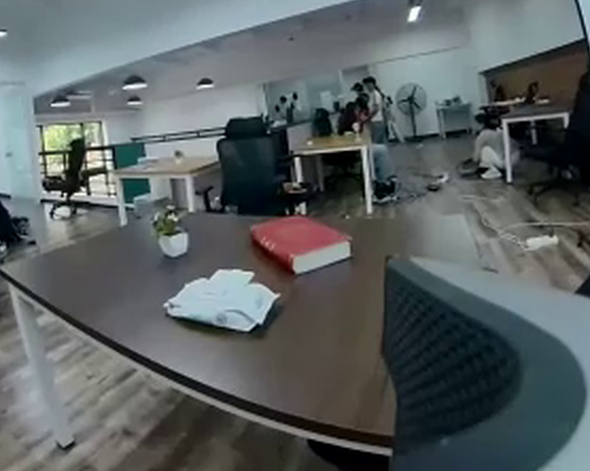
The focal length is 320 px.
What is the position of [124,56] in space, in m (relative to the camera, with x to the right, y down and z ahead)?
(-2.233, -2.359, 3.452)

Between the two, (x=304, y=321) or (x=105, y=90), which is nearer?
(x=304, y=321)

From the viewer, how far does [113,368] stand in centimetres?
155.3

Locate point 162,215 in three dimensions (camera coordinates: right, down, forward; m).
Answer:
(-0.383, -0.044, 0.921)

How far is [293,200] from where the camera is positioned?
2775mm

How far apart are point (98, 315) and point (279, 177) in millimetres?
2111

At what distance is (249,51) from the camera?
473.7 cm

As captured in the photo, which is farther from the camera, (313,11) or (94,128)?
(94,128)

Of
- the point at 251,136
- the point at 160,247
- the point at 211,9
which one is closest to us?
the point at 160,247

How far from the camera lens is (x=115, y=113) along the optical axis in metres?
4.54

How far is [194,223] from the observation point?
1.28 meters

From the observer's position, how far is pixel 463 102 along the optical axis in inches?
208.40

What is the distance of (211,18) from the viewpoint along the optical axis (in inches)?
118.31

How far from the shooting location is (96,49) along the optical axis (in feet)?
11.52

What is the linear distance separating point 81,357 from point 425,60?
601.6 centimetres

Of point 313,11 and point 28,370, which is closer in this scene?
point 28,370

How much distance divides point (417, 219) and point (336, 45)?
504.0 centimetres

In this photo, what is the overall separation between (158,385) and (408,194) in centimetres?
340.1

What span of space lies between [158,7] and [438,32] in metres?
4.58

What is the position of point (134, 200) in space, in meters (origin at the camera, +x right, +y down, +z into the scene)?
(-2.017, -0.354, 3.855)

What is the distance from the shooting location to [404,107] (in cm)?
548.3

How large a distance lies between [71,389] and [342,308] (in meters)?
1.41

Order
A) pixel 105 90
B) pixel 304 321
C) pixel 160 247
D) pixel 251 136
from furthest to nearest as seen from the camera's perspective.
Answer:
pixel 105 90, pixel 251 136, pixel 160 247, pixel 304 321
